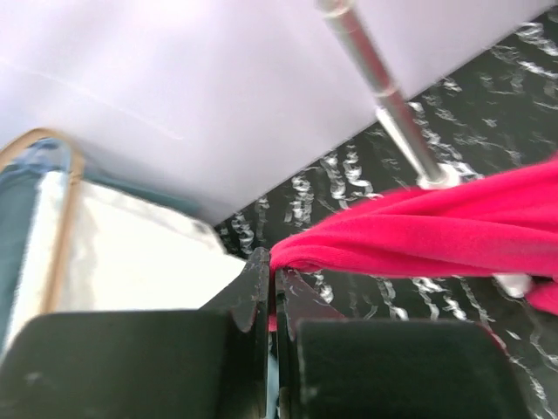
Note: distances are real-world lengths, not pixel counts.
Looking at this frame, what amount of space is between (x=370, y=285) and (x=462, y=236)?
1.328 ft

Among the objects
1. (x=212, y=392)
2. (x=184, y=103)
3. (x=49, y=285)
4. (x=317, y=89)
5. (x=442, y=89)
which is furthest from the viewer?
(x=442, y=89)

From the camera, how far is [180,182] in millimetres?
634

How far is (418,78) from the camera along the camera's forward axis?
588mm

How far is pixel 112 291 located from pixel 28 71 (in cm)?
29.3

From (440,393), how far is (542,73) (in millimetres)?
646

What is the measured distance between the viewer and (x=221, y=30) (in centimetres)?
43.3

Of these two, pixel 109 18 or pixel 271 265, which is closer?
pixel 271 265

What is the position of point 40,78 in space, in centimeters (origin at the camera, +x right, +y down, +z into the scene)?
(-29.9, -16.8, 41.9)

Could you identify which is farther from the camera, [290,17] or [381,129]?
[381,129]

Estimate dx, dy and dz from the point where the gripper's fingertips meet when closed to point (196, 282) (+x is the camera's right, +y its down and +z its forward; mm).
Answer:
(-136, 96, 412)

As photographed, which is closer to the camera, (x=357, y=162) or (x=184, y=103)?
(x=184, y=103)

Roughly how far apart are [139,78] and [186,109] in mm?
78

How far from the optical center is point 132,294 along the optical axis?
472 mm

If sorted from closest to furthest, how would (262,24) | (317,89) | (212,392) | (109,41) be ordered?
(212,392) < (109,41) < (262,24) < (317,89)

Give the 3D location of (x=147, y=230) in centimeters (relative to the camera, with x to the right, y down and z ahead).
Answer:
(-21.0, 2.9, 53.8)

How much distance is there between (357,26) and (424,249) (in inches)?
7.93

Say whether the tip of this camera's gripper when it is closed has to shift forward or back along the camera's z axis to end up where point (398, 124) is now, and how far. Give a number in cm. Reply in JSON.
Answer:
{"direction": "forward", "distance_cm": 22.5}

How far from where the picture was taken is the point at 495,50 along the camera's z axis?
0.56 meters

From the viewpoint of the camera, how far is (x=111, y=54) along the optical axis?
16.53 inches

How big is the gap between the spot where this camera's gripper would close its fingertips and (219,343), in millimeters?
114

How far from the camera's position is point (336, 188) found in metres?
0.63

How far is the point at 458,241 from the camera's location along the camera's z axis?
0.14 m

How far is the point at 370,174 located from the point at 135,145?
400 millimetres

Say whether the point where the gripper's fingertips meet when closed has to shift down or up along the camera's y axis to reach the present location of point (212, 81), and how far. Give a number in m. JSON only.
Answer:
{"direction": "up", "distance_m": 0.208}

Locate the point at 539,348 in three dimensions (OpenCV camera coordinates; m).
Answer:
(0.301, 0.158, 0.390)

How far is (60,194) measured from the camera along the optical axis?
45.4 centimetres
